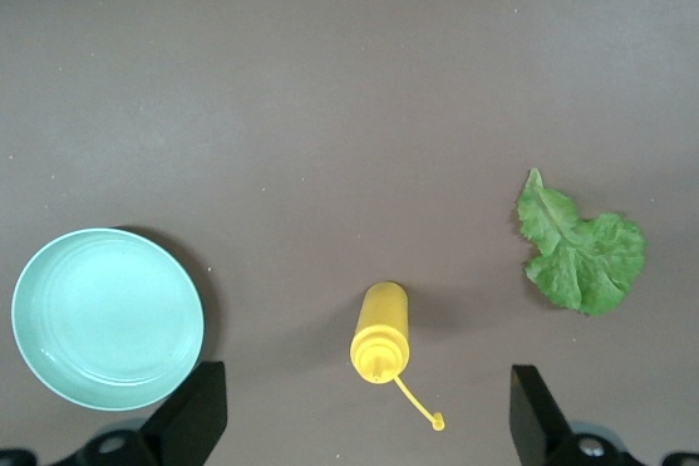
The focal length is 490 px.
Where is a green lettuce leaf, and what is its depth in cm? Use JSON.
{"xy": [590, 260], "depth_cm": 51.5}
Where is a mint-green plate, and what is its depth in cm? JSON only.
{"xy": [107, 315], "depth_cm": 52.2}
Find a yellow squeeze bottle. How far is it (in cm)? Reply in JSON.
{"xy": [380, 347], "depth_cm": 37.8}
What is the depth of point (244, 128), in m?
0.50
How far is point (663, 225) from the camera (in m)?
0.52
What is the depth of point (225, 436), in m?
0.55
